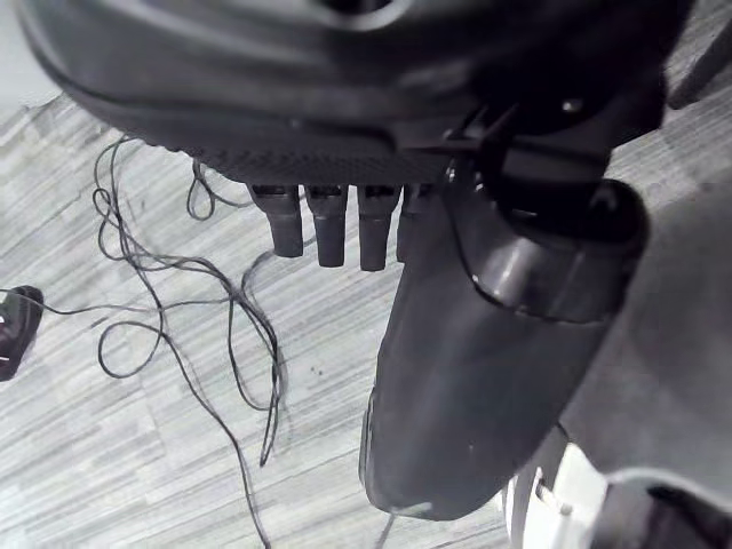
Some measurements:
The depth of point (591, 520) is 11 centimetres.
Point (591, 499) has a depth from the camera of 11 centimetres.
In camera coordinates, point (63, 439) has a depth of 79 centimetres.
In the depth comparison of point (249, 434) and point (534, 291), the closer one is point (534, 291).
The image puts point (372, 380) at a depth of 62 centimetres.
